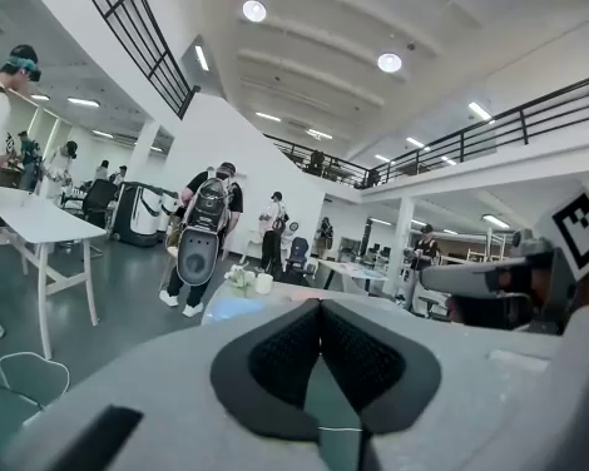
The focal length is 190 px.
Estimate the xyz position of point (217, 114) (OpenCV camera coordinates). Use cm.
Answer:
(-194.9, -284.0, 389.1)

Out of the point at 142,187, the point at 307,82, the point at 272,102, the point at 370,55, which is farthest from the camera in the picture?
the point at 272,102

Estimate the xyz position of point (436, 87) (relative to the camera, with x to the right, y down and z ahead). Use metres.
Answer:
(3.486, -3.606, 2.994)

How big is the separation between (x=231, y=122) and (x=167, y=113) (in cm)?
146.7

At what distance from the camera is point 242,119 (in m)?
4.01

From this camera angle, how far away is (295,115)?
24.910 feet

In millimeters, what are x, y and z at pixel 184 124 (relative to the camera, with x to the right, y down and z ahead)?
(-2727, -2551, 3804)

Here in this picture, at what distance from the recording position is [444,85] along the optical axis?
2.77 m

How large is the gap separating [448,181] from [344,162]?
396.3cm

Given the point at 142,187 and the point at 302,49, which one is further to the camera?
the point at 302,49

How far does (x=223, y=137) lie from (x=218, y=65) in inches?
109.01

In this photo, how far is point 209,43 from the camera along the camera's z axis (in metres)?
3.22

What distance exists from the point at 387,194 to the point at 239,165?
394.2 centimetres

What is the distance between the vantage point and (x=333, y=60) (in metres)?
4.17

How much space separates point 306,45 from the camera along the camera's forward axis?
3.85m

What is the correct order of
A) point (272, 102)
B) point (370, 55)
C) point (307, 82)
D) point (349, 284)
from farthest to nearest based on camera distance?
1. point (272, 102)
2. point (307, 82)
3. point (370, 55)
4. point (349, 284)

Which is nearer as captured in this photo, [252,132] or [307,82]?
[252,132]

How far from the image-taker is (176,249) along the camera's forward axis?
80.55 inches

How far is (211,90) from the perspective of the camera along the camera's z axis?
556.6 cm

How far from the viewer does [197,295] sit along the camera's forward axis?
1794 mm

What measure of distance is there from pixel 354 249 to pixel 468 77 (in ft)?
21.93

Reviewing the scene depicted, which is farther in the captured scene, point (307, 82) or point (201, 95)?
point (307, 82)

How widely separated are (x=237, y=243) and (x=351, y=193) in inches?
162.21
